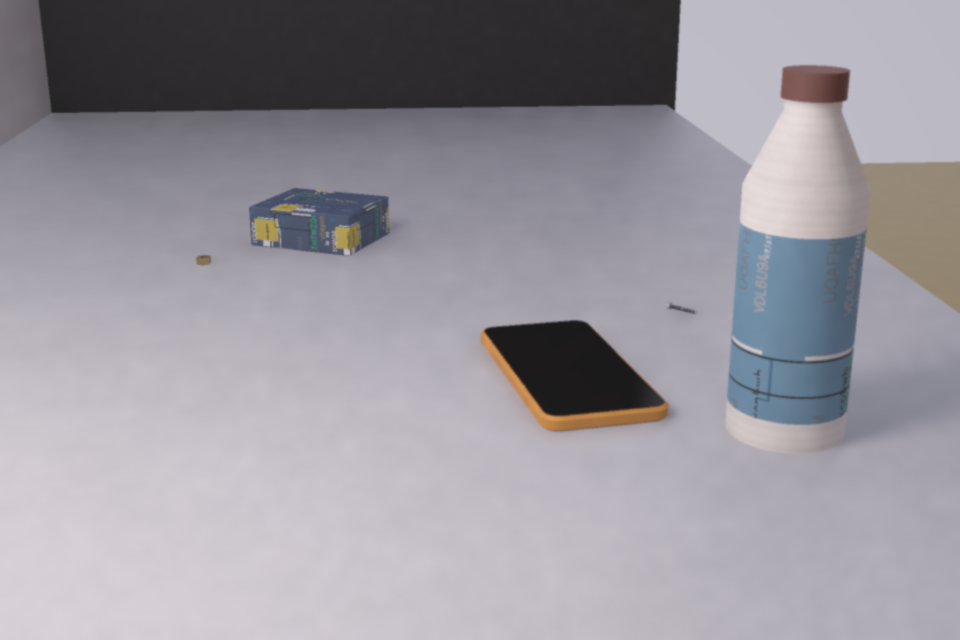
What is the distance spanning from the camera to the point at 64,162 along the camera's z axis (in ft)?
4.049

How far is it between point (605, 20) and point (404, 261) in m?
0.756

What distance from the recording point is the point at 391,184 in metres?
1.138

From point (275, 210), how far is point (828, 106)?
48.6 cm

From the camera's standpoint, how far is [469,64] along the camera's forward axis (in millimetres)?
1542

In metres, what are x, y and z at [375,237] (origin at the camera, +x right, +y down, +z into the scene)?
(-0.081, -0.064, 0.945)

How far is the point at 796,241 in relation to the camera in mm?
552

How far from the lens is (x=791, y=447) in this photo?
1.915 feet

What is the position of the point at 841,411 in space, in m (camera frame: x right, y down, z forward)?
(0.175, 0.044, 0.587)

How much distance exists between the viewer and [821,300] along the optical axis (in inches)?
22.02

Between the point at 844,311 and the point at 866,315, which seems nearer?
the point at 844,311

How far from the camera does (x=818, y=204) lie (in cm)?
54.4

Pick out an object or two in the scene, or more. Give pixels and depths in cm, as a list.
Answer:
- box (319, 221): 90.8 cm
- bottle (799, 272): 55.6 cm

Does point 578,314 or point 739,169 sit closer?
point 578,314

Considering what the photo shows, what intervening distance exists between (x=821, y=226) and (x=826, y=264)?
0.060ft

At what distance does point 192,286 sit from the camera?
83.8 centimetres

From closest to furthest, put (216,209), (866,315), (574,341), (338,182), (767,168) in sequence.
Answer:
(767,168) → (574,341) → (866,315) → (216,209) → (338,182)
